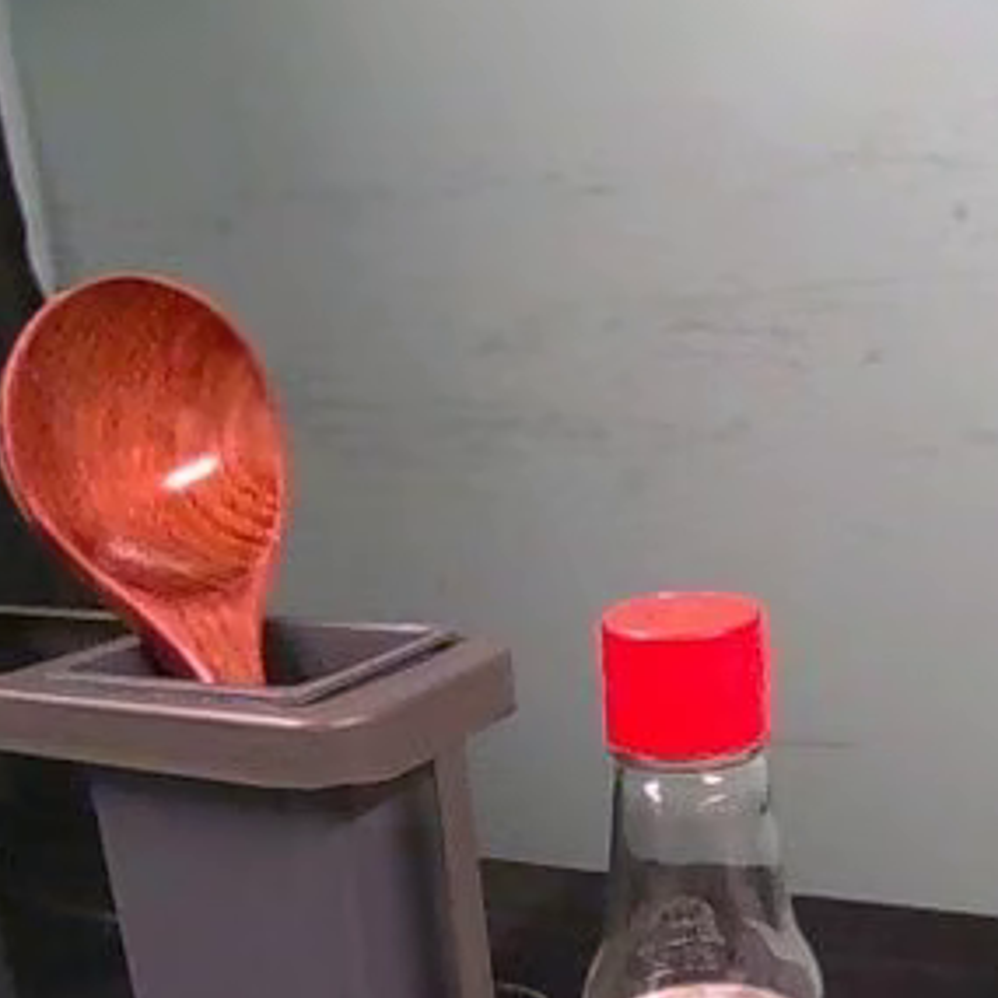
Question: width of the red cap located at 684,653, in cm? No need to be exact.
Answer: 3

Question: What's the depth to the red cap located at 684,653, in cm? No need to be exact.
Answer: 23

